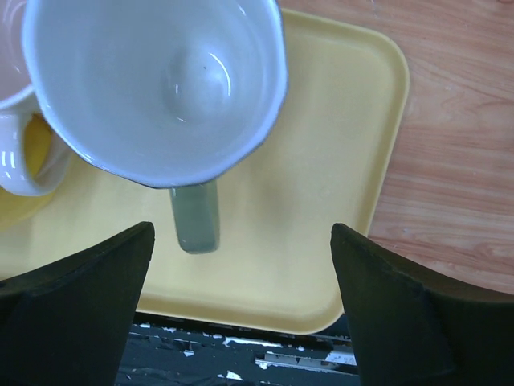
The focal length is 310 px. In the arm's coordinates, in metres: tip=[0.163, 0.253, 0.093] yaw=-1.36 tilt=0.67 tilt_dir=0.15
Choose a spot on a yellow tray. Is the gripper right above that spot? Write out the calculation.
Yellow tray: pixel (315, 177)
Going straight down, the gripper lands at: (239, 197)
Gap right in the picture: about 0.054 m
Gap up in the picture: about 0.014 m
Picture right, in the arm's axes = (cos(yaw), sin(yaw)) = (cos(-1.36), sin(-1.36)) = (0.209, -0.978)
Picture up, in the arm's axes = (-sin(yaw), cos(yaw)) = (0.978, 0.209)
Move = gap right * picture right + gap up * picture up = 0.054 * (0.209, -0.978) + 0.014 * (0.978, 0.209) = (0.025, -0.050) m
Target = tip + move = (0.163, 0.253) + (0.025, -0.050) = (0.188, 0.203) m
Length of the move = sqrt(0.025^2 + (-0.050)^2) = 0.056 m
Lined up (within 0.02 m)? 0.056 >= 0.02, so no
